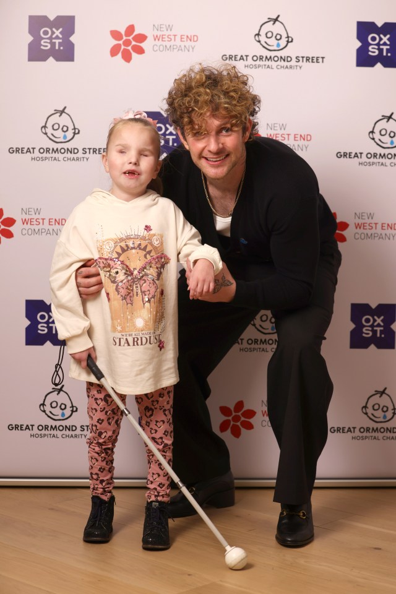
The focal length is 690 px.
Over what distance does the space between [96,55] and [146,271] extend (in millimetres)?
1060

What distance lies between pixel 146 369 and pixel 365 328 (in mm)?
1073

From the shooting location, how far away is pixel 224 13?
254cm

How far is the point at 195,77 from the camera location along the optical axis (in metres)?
2.04

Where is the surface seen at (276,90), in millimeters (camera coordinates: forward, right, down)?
(2572, 291, -767)

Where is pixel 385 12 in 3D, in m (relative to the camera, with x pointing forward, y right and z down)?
(2.57, 0.70, -1.06)

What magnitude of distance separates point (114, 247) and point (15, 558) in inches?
35.0

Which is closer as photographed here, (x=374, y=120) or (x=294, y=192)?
(x=294, y=192)

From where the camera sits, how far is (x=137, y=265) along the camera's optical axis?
1.93m

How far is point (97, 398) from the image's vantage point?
199cm

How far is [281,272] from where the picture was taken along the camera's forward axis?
2.09 m

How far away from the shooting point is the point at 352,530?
2111 mm

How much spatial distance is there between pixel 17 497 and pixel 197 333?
0.88m

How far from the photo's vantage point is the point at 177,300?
211 cm

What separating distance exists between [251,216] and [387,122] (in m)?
0.83

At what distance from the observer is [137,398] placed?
6.66 ft

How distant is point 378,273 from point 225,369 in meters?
0.69

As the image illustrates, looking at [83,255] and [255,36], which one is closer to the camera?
[83,255]

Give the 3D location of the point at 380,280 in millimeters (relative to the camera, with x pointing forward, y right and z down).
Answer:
(2650, 698, -63)

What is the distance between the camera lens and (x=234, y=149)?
203 cm
